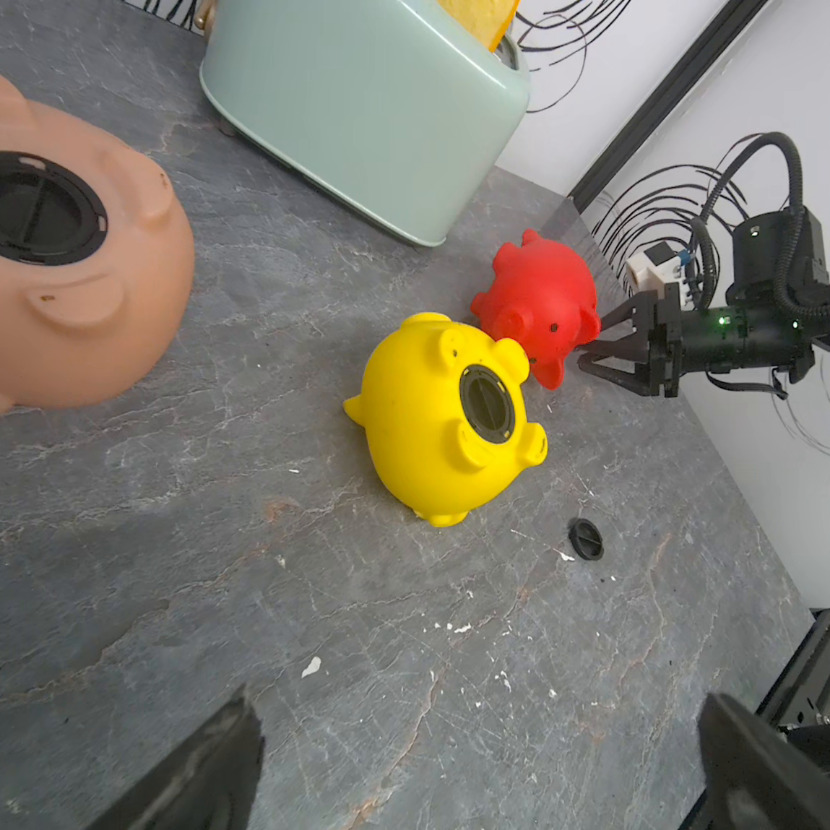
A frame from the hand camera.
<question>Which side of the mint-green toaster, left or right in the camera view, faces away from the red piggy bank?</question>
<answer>left</answer>
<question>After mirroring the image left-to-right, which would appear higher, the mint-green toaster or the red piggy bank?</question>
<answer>the mint-green toaster</answer>
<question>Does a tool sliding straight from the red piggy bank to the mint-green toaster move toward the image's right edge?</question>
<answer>no</answer>
